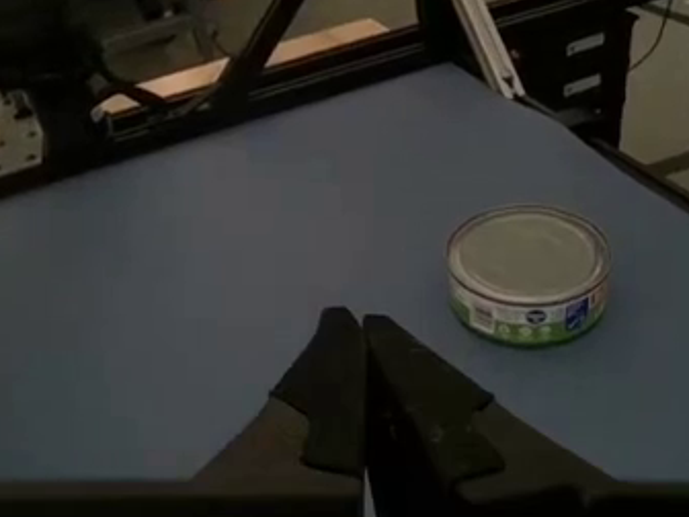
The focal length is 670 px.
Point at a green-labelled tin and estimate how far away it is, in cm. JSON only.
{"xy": [528, 251], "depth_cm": 35.6}
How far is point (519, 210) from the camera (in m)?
0.383
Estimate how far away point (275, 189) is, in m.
0.518
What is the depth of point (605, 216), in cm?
42.1
